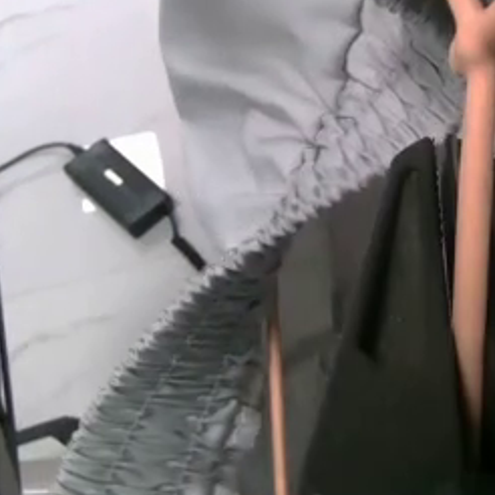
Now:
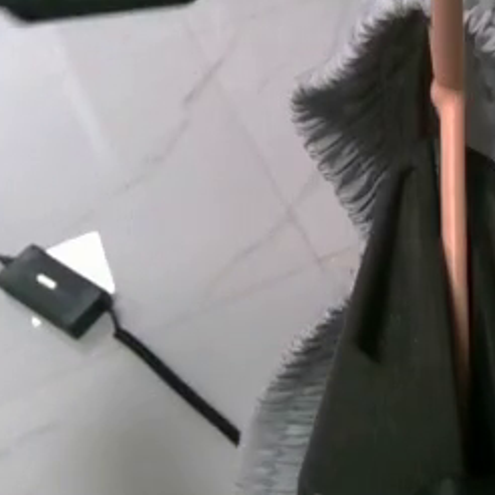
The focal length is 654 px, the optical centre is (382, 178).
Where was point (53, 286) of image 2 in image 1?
[119, 183]
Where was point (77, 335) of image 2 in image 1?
[137, 234]
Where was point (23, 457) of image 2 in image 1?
[73, 343]
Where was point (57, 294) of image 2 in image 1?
[122, 192]
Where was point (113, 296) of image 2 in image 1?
[174, 202]
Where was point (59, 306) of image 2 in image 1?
[123, 204]
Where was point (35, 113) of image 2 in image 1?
[119, 7]
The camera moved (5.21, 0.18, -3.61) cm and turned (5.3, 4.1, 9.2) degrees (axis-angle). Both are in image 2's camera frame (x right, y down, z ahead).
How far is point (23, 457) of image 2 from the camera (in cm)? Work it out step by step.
Same point in image 1: (73, 343)
Lens distortion: too large to triangulate
Depth: about 105.9 cm
